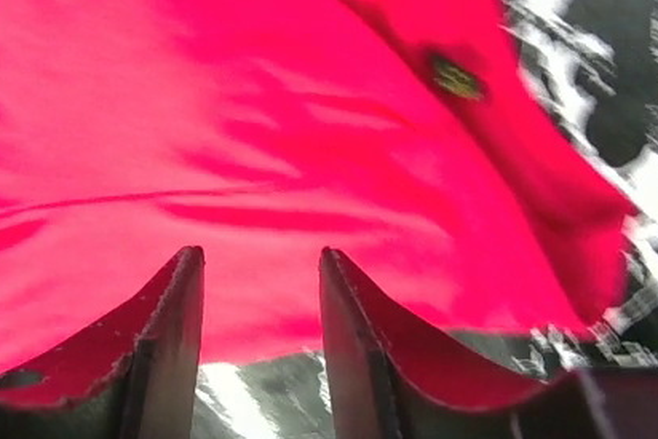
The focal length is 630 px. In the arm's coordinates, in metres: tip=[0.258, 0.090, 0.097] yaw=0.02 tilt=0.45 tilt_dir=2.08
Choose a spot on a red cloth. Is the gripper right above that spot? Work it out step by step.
Red cloth: at (80, 34)
Spot straight below the gripper: (312, 130)
Error right in the image ≈ -0.085 m
Error up in the image ≈ 0.030 m
Image right, in the arm's axes = (cos(yaw), sin(yaw)) = (cos(0.02), sin(0.02)) = (1.000, 0.020)
Image up, in the arm's axes = (-sin(yaw), cos(yaw)) = (-0.020, 1.000)
Move = error right * image right + error up * image up = -0.085 * (1.000, 0.020) + 0.030 * (-0.020, 1.000) = (-0.086, 0.028) m
Goal = tip + move = (0.258, 0.090) + (-0.086, 0.028) = (0.172, 0.118) m
Length of the move = sqrt((-0.086)^2 + 0.028^2) = 0.090 m
Lined up (within 0.02 m)? 0.090 >= 0.02, so no
